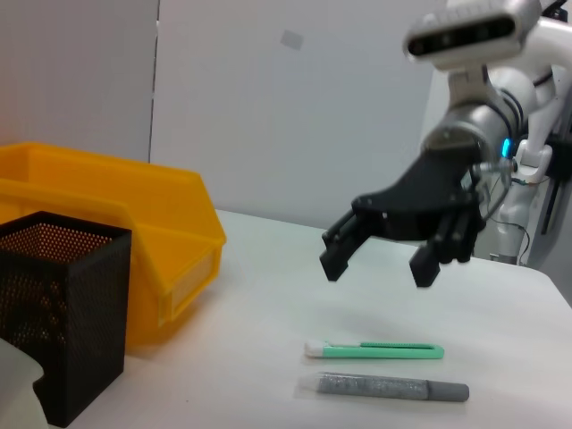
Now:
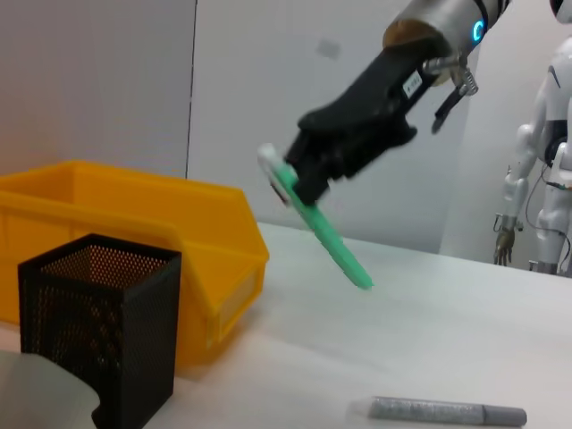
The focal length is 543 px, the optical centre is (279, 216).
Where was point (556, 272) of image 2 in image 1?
[515, 264]
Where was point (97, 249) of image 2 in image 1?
[47, 227]
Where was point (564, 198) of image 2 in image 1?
[524, 193]
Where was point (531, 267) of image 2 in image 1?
[491, 259]
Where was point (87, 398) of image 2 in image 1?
[27, 367]
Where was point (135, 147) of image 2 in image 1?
[94, 132]
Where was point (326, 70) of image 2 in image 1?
[289, 59]
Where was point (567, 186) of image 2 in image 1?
[527, 181]
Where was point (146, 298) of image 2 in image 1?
[92, 273]
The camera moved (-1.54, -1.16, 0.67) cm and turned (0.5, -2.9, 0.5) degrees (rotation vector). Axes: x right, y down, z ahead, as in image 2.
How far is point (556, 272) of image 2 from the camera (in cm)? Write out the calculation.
Match in image 1: (515, 264)
Lens distortion: small
With the camera's turn undone = (515, 264) rotated by (-0.5, 2.9, -0.5) degrees = (549, 268)
Shift in x = 549 - 556 = -7 px, too small to triangulate
Depth by eye ≈ 174.9 cm
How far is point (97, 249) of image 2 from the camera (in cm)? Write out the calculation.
Match in image 1: (47, 227)
Lens distortion: small
With the camera's turn undone = (47, 227) rotated by (-0.5, 2.9, -0.5) degrees = (79, 233)
Shift in x = 79 - 97 = -18 px
Pixels from centre = 79 - 279 = -200 px
Depth = (focal length * move right - pixels from centre * move ahead) / shift = (543 * (-1.54) - (-200) * 0.67) / (-18) = (-836.22 - (-134)) / (-18) = -702.22 / (-18) = 39.0 cm
